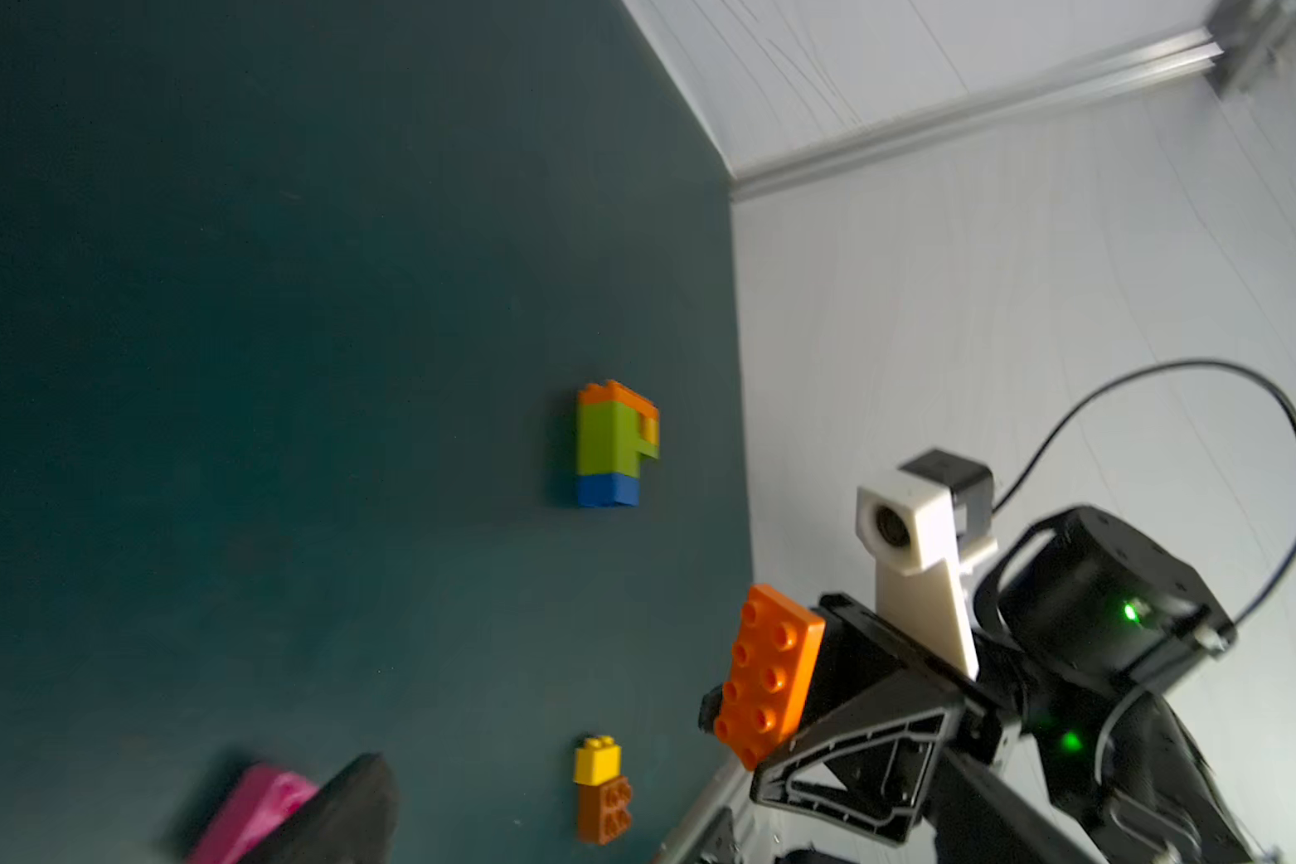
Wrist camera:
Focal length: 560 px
> If the robot turned its wrist camera as little as possible so that the pink brick @ (x=271, y=794) ended up dead centre, would it turn left or right?
Left.
> If this photo were rotated 180 degrees, which would then sit nearer the top edge, the orange oblong brick @ (x=774, y=649) or the blue brick @ (x=603, y=491)?
The orange oblong brick.
> Which side of centre, left or right, is the only one the pink brick @ (x=271, y=794) is absent from?
Right.
> Is the sign of range_to(the orange oblong brick @ (x=774, y=649)) minus range_to(the blue brick @ (x=603, y=491)) positive or negative?
Negative.
